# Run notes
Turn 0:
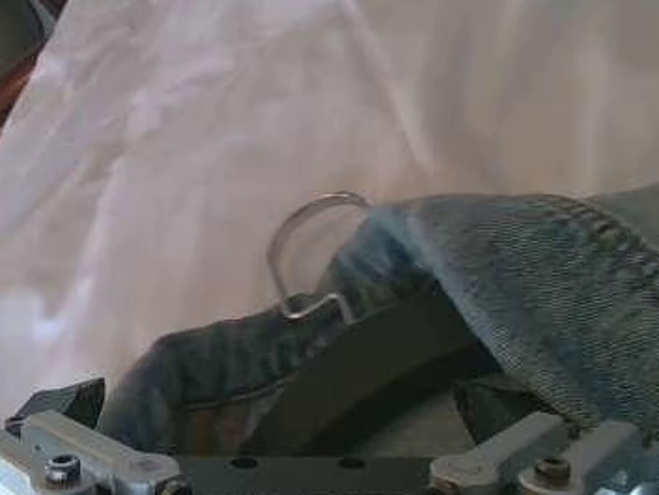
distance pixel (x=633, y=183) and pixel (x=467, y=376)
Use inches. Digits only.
4.1
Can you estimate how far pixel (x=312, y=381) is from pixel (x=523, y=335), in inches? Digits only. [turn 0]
3.2
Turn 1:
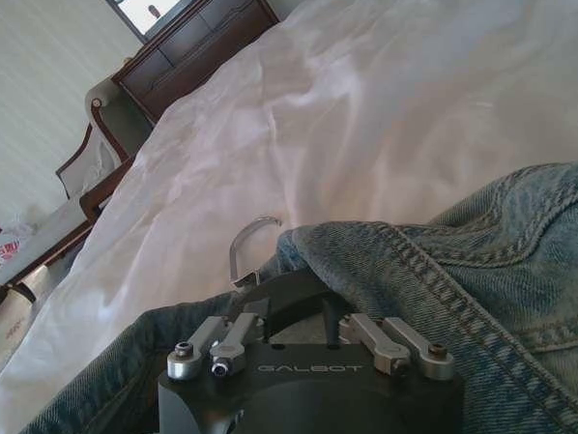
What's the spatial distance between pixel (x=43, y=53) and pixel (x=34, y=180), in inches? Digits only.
44.0
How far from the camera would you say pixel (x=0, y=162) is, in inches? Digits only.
126.3
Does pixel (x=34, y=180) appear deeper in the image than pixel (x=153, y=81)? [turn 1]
yes
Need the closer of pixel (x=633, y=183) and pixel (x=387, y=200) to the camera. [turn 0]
pixel (x=633, y=183)
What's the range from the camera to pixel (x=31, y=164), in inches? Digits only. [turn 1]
128.2
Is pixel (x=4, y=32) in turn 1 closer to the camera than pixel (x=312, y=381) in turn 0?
no
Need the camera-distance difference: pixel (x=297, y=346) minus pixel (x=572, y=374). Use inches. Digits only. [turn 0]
3.7
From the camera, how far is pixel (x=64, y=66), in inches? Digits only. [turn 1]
115.1
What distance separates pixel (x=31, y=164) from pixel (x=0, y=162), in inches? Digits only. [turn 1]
9.8
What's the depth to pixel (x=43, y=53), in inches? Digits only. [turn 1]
112.5
